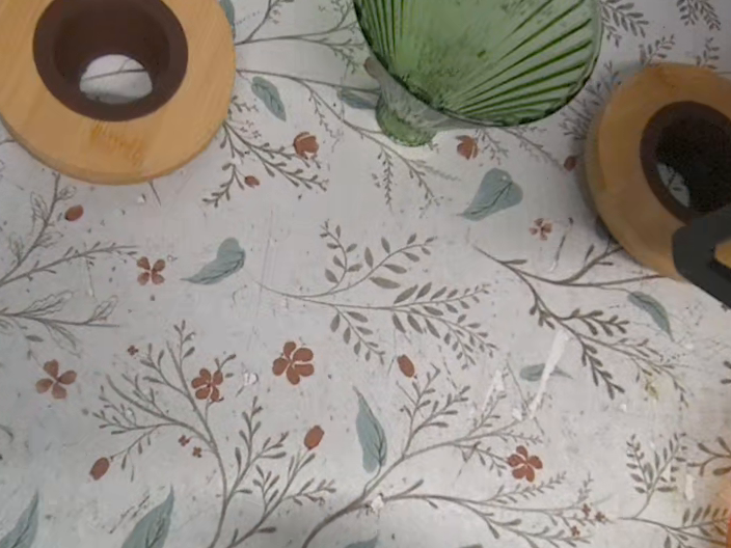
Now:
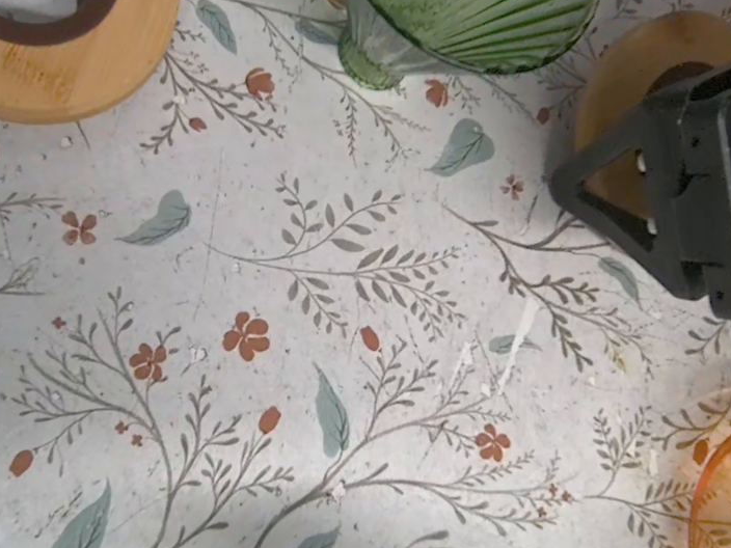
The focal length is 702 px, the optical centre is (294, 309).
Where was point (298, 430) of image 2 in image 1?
[340, 446]
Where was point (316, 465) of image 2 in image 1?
[356, 479]
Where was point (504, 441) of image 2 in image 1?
[536, 462]
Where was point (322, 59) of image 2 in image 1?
[361, 122]
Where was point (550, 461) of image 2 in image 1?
[583, 482]
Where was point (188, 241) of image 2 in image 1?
[243, 280]
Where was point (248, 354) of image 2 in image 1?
[295, 378]
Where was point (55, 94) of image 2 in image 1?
[132, 160]
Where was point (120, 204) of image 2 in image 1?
[185, 250]
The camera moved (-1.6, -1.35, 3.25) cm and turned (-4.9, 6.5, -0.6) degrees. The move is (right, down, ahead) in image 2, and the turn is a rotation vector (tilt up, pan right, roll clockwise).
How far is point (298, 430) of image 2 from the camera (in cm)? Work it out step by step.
In image 1: (340, 446)
Lens distortion: small, but non-square pixels can throw off triangulation
Depth ≈ 25.4 cm
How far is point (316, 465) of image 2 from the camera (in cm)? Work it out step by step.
In image 1: (356, 479)
Lens distortion: small, but non-square pixels can throw off triangulation
Depth ≈ 25.4 cm
